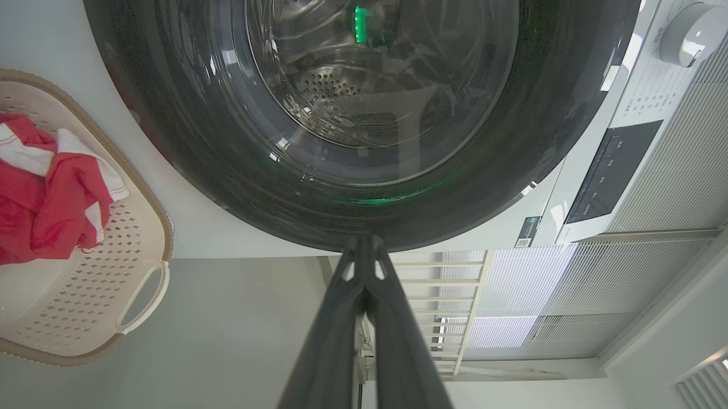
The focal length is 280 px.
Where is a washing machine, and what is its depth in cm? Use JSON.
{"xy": [441, 125], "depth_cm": 34.0}
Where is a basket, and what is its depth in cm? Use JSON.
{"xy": [66, 297], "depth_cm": 36.6}
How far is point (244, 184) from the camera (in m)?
0.343
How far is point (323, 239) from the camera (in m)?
0.383
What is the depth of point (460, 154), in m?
0.332
